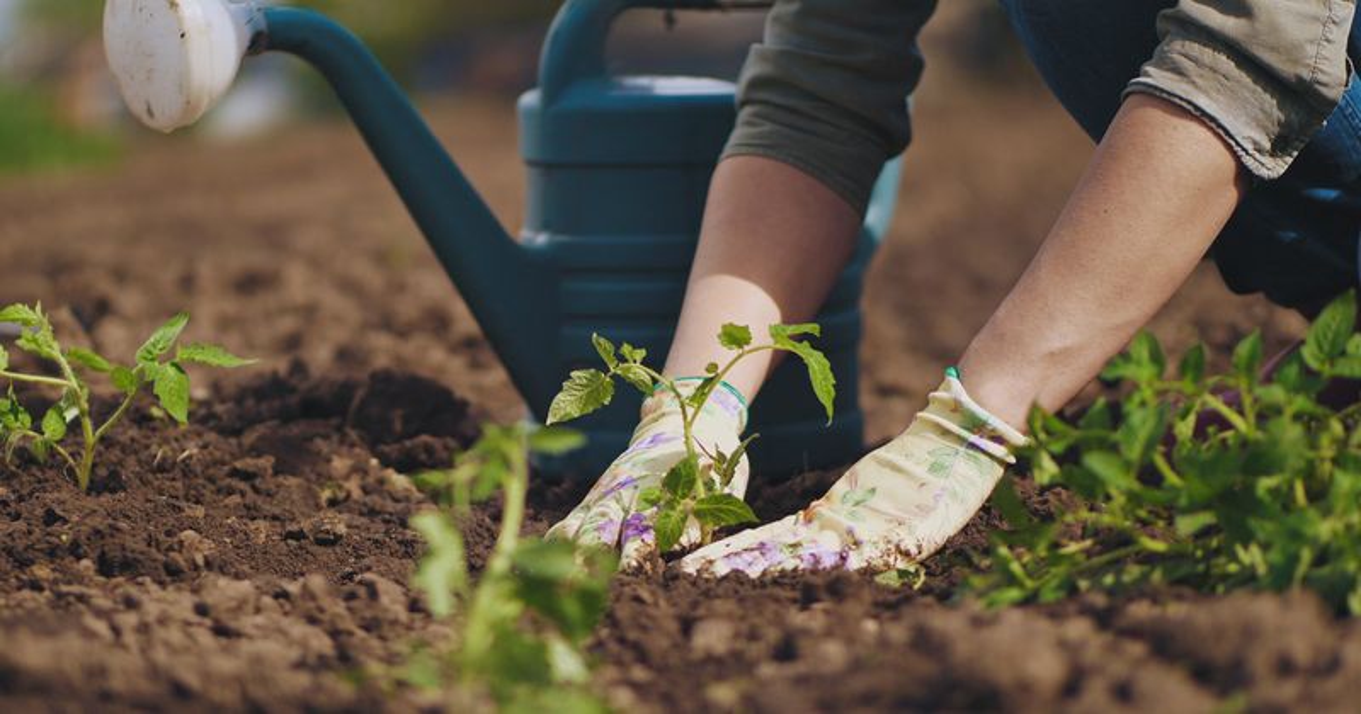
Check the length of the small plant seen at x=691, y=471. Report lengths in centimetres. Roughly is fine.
It's about 17 centimetres long.
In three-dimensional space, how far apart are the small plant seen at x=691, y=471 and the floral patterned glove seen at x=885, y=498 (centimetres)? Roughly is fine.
They're about 12 centimetres apart.
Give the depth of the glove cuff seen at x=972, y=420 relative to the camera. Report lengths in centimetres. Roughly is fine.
It's roughly 147 centimetres from the lens.
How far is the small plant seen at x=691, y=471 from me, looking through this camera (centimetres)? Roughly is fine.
The depth is 145 centimetres.
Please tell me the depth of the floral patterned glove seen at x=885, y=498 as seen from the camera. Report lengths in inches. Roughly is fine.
Approximately 58 inches.
